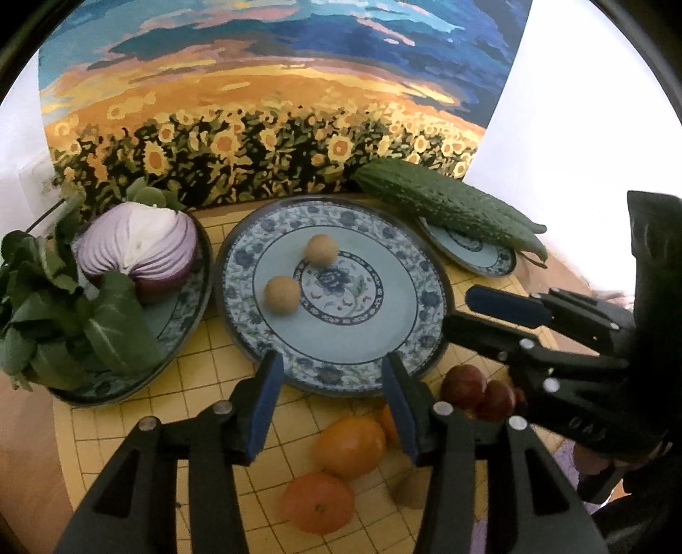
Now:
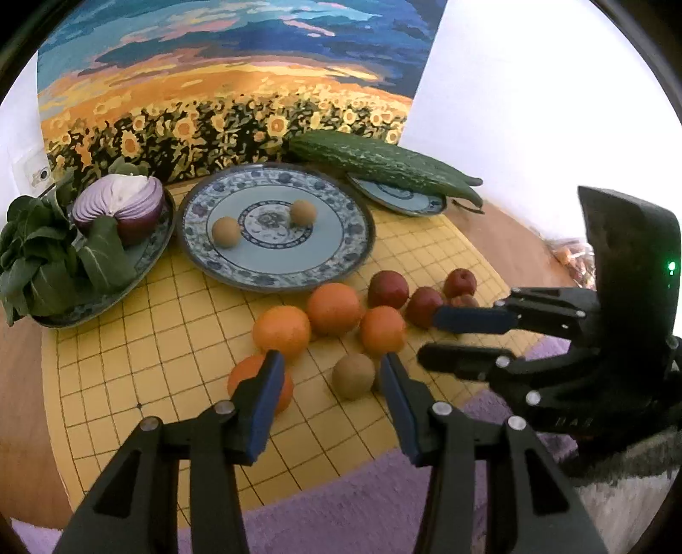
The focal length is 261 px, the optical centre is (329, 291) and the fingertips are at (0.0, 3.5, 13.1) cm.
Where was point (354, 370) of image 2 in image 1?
[421, 483]
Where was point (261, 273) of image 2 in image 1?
[325, 363]
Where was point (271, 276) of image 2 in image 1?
[337, 367]
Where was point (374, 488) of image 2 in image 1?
out of view
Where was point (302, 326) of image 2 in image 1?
[375, 441]
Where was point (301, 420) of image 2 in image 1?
[359, 527]
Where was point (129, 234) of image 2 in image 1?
[152, 295]
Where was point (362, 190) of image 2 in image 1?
[434, 240]
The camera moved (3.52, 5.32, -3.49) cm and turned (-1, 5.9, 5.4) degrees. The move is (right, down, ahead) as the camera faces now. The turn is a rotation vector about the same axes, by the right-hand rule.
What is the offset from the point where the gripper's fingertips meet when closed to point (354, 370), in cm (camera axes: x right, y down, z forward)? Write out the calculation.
In image 1: (421, 483)
Lens distortion: too large to triangulate
Depth by eye ≈ 14.4 cm
Right of the camera = (x - centre x) × depth / focal length = (354 - 329) × 14.4 / 261 = 1.4 cm
Down from the camera = (y - centre y) × depth / focal length = (370 - 291) × 14.4 / 261 = 4.4 cm
From the fingertips = (right, down, depth) - fingertips = (1.4, 4.4, 14.4) - (0.0, 3.5, 13.1) = (1.4, 0.9, 1.3) cm
Between the fingers? maybe
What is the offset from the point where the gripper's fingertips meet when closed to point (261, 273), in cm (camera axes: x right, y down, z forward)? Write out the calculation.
In image 1: (325, 363)
Lens distortion: small
Corrected for the turn = (325, 363) rotated by (1, -5.9, -5.4) degrees = (305, 360)
Shift in y = 360 - 273 = 87 px
Pixels from centre = 360 - 291 = 69 px
Depth = (focal length × move down - pixels from centre × move ahead) / shift = (261 × 5.32 - 69 × (-3.49)) / 87 = (1388.52 - (-240.81)) / 87 = 1629.33 / 87 = 18.7 cm
Right of the camera = (x - centre x) × depth / focal length = (261 - 329) × 18.7 / 261 = -4.9 cm
Down from the camera = (y - centre y) × depth / focal length = (273 - 291) × 18.7 / 261 = -1.3 cm
From the fingertips = (right, down, depth) - fingertips = (-4.9, -1.3, 18.7) - (0.0, 3.5, 13.1) = (-4.9, -4.8, 5.6) cm
Between the fingers? no
